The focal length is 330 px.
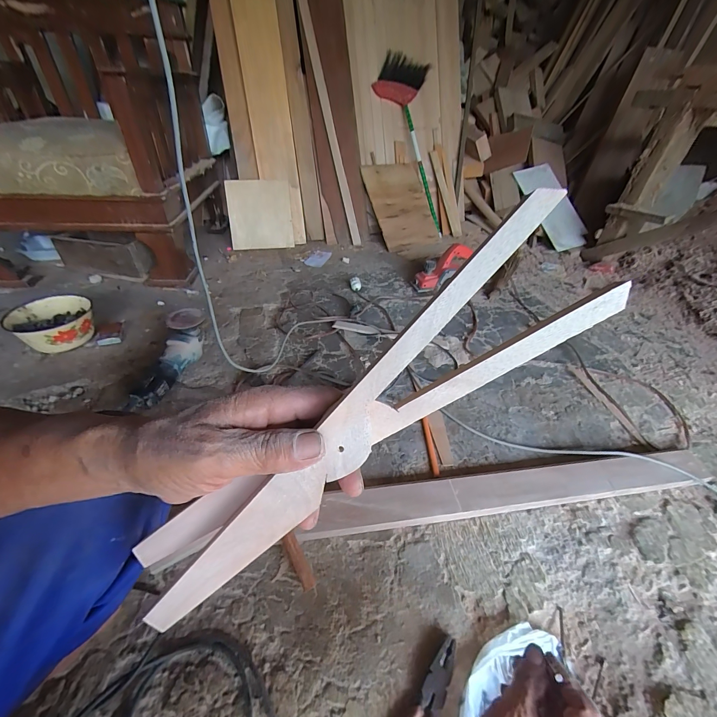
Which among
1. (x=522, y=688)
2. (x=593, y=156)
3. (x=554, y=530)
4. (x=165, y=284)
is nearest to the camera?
(x=522, y=688)

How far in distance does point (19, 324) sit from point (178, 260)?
460mm

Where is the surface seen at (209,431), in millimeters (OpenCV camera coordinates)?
(-82, 40, 181)

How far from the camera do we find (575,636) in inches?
18.83

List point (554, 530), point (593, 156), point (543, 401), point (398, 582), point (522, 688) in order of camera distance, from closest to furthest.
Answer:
point (522, 688) < point (398, 582) < point (554, 530) < point (543, 401) < point (593, 156)

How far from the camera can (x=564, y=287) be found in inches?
51.12

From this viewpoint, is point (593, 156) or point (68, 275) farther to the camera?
point (593, 156)

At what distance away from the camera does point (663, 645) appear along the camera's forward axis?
18.16 inches

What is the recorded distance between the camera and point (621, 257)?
1.379 metres

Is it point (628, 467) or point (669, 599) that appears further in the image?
point (628, 467)

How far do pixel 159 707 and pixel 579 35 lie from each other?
304.5 centimetres

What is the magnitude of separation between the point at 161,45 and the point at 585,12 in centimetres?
263.4

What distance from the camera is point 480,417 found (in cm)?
74.9

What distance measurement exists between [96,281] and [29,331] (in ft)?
1.413

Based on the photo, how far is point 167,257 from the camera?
1104 millimetres

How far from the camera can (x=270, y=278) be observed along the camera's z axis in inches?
48.62

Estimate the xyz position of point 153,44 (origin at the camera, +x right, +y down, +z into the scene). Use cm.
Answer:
(-68.6, -104.9, 109.9)

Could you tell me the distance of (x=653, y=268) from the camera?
1317 mm

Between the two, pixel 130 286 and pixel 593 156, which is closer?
pixel 130 286

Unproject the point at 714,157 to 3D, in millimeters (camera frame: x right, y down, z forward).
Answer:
(1459, -825, 1349)

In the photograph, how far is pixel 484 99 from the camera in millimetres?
1974

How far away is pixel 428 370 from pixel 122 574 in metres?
0.726

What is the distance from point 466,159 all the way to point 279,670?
6.621 ft
